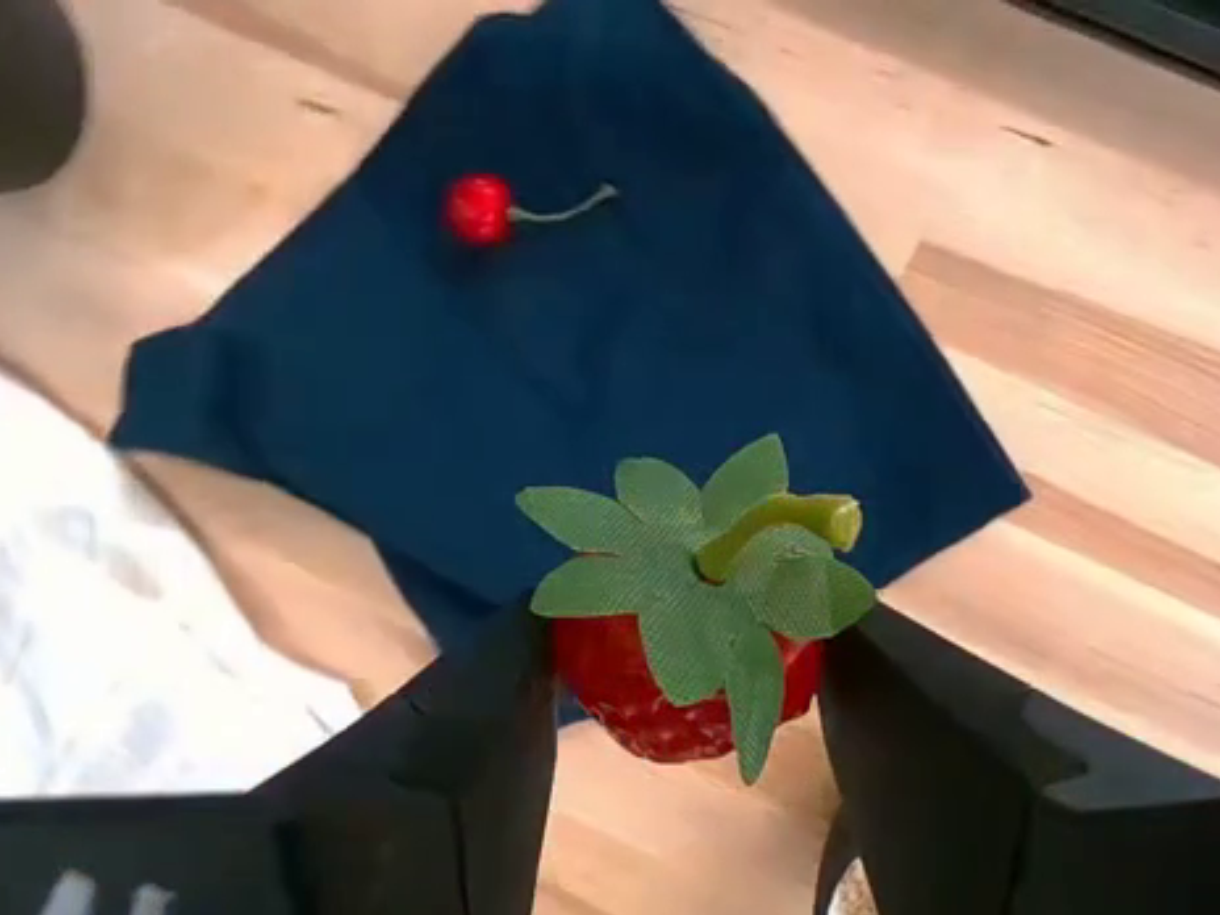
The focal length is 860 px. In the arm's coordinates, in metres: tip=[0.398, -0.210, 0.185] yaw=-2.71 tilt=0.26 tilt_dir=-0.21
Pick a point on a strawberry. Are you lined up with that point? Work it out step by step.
Strawberry: at (677, 645)
Where the gripper would land: (699, 617)
Error right in the picture ≈ -0.001 m
Error up in the picture ≈ 0.004 m
Picture right, in the arm's axes = (cos(yaw), sin(yaw)) = (cos(-2.71), sin(-2.71)) = (-0.908, -0.418)
Picture up, in the arm's axes = (-sin(yaw), cos(yaw)) = (0.418, -0.908)
Move = error right * picture right + error up * picture up = -0.001 * (-0.908, -0.418) + 0.004 * (0.418, -0.908) = (0.003, -0.003) m
Target = tip + move = (0.398, -0.210) + (0.003, -0.003) = (0.401, -0.213) m
Distance to move = sqrt(0.003^2 + (-0.003)^2) = 0.004 m
Lined up (within 0.02 m)? 0.004 < 0.02, so yes
